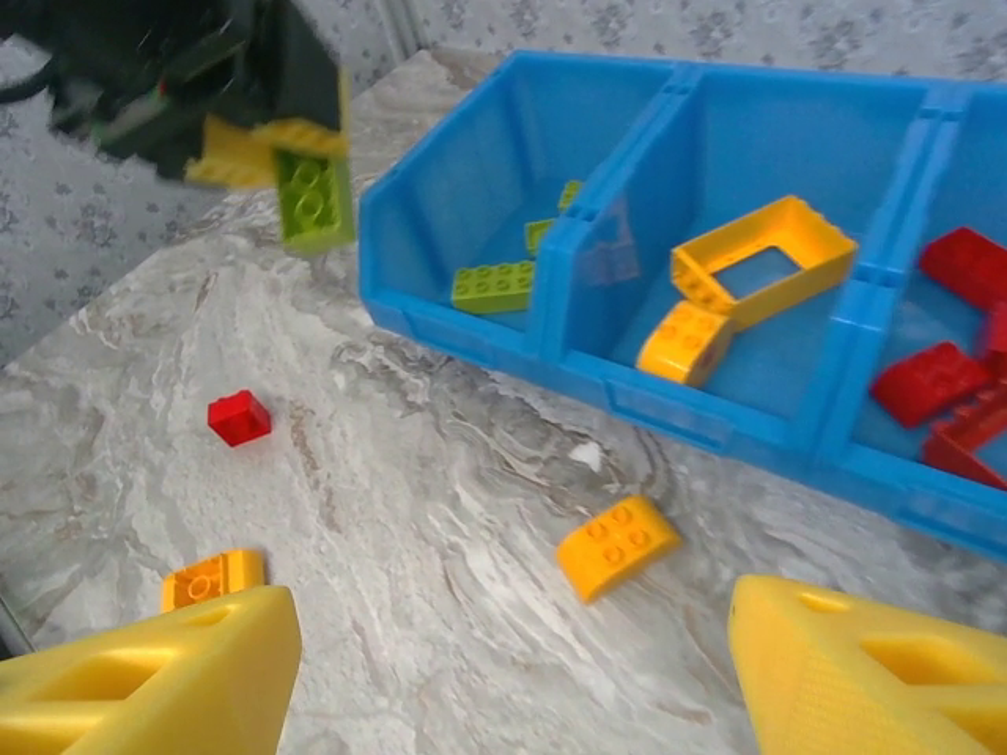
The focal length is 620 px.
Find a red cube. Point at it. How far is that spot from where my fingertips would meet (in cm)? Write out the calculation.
Where the fingertips would meet: at (512, 610), depth ~ 9.3 cm
Red cube: at (241, 417), depth ~ 42.9 cm
Forward = object depth - fingertip depth = 42.9 - 9.3 = 33.6 cm
Right of the fingertips ~ -18.6 cm
Down from the fingertips ~ -0.8 cm
Distance = sqrt(forward**2 + right**2 + down**2) = sqrt(33.6**2 + (-18.6)**2 + (-0.8)**2) = 38.4 cm
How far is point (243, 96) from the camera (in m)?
0.223
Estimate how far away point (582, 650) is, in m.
0.312
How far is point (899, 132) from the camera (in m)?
0.373
